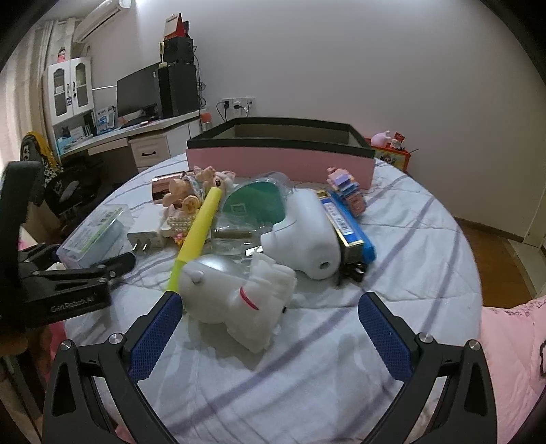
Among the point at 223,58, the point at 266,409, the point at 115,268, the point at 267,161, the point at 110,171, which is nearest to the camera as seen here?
the point at 266,409

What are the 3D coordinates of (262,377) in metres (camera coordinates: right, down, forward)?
(-0.003, 0.077, 0.094)

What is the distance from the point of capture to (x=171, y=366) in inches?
3.75

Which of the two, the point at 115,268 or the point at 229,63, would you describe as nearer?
the point at 115,268

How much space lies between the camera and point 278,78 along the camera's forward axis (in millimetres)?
1099

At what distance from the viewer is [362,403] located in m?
0.076

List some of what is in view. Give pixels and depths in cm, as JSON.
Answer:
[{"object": "pink box", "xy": [280, 160], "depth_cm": 27.4}]

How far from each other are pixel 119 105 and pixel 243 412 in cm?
202.8

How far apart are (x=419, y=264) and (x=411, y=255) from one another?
13mm

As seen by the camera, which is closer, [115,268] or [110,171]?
[115,268]

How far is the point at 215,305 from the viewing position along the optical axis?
3.93 inches

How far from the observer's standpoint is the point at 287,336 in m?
0.115

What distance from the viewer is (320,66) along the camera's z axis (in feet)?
3.245

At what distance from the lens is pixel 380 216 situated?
0.214 meters

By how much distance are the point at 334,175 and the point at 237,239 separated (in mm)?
119

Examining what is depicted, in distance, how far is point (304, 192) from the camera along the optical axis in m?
0.157

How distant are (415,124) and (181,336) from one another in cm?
165.4

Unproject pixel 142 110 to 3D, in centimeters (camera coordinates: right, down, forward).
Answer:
(-103.2, -101.4, 127.6)
